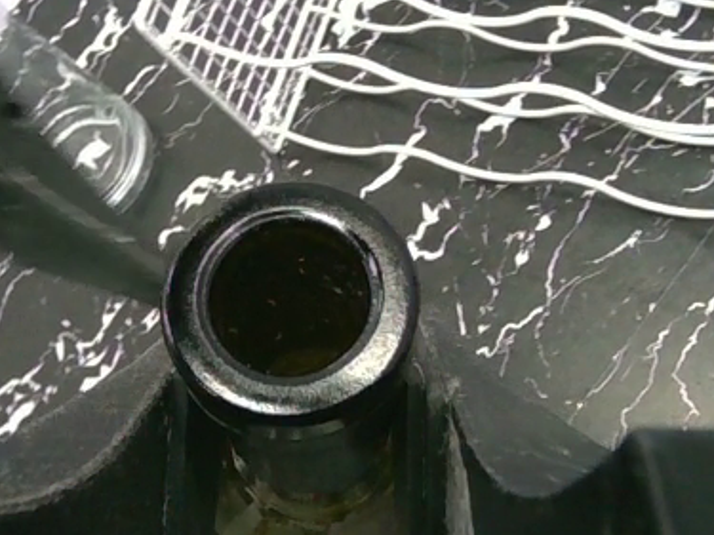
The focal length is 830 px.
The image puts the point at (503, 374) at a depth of 418 mm.
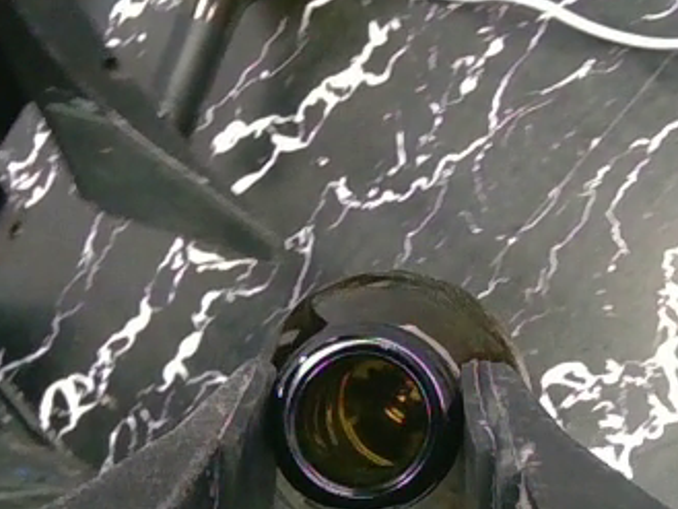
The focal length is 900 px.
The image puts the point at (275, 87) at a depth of 476 mm.
